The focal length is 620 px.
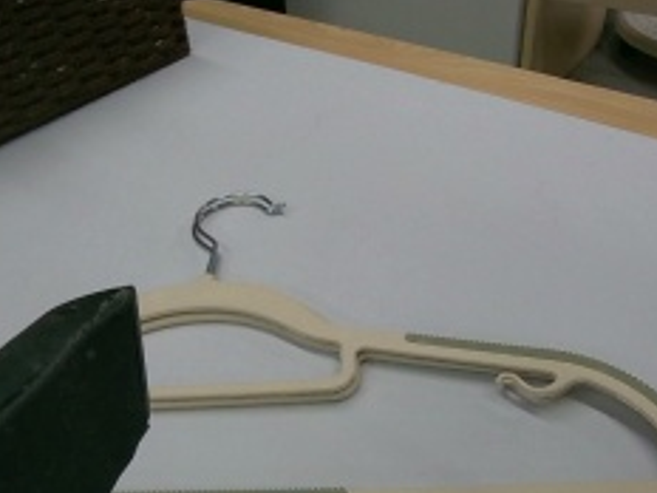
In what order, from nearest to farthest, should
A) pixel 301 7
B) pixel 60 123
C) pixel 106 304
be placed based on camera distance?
1. pixel 106 304
2. pixel 60 123
3. pixel 301 7

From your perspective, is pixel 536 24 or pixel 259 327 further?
pixel 536 24

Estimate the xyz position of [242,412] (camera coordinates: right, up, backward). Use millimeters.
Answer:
(-36, -71, -262)

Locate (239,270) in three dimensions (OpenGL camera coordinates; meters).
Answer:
(-0.047, -0.013, -0.335)

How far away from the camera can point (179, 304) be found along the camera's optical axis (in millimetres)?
310

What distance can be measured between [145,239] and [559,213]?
23.8cm

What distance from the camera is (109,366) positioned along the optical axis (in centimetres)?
8.2

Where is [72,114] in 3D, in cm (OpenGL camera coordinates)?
(-19.9, 10.2, -49.7)

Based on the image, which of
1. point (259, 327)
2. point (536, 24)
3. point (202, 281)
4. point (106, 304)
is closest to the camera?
point (106, 304)

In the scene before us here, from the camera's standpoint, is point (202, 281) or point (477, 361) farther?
point (202, 281)

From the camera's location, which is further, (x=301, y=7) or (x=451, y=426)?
(x=301, y=7)

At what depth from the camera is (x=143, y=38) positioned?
52.3cm

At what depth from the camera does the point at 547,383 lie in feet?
0.841

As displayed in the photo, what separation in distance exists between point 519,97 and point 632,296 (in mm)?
249

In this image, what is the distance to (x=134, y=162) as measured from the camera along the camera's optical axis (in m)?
0.432

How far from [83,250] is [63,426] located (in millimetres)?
309

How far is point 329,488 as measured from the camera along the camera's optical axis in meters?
0.230

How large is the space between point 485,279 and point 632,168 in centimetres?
14.1

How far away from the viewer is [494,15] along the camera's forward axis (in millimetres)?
1489

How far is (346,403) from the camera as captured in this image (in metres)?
0.260

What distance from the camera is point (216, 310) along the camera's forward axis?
306 millimetres

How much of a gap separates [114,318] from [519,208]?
305 millimetres

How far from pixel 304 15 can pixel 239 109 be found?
4.646 feet
